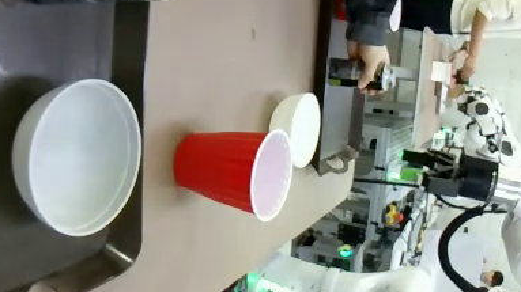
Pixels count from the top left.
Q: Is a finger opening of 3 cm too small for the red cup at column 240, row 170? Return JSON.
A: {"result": true}
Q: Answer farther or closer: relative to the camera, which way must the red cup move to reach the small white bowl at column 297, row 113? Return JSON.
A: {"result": "farther"}
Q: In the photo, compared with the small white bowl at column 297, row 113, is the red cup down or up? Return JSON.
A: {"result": "down"}
